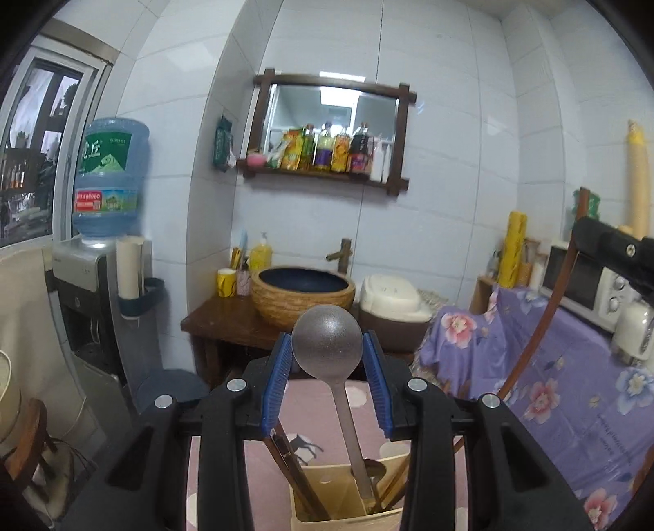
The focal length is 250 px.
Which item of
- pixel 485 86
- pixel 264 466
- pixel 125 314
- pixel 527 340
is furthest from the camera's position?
pixel 485 86

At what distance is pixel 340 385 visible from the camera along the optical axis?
115 mm

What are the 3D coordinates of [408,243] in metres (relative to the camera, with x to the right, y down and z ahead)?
(0.383, -0.145, 1.146)

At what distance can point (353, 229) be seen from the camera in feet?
3.714

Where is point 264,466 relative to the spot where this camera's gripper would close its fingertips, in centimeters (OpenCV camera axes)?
(-10.5, 28.4, 18.4)

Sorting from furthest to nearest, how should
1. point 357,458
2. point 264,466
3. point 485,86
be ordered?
1. point 485,86
2. point 264,466
3. point 357,458

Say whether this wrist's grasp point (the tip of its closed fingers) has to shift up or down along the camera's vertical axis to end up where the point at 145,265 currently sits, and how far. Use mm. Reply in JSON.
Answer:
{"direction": "up", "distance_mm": 66}

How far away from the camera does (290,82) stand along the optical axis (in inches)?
36.25

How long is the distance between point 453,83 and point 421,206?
755 mm

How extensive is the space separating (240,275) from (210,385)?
47.9cm

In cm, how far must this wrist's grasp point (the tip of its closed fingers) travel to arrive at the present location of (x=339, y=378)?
2.3

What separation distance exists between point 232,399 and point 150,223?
0.919 metres

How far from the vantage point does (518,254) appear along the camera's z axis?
920 mm

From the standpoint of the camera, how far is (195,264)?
830mm

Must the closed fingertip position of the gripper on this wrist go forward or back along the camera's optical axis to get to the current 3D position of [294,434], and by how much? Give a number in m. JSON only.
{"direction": "forward", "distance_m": 0.270}

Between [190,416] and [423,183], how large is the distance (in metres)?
1.226

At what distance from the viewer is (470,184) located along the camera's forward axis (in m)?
1.067

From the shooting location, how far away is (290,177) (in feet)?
3.527

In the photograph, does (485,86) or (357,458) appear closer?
(357,458)

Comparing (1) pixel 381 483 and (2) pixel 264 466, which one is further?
(2) pixel 264 466

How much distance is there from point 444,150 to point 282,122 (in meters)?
0.796

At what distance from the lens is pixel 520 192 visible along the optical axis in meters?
1.044

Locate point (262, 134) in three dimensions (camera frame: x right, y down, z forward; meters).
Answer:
(-0.309, -0.661, 1.024)

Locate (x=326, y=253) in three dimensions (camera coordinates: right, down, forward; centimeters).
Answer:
(-0.4, -9.7, 115.8)

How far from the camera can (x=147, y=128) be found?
0.568m

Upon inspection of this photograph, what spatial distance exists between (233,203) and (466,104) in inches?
52.31

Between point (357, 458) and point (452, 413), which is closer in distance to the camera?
point (452, 413)
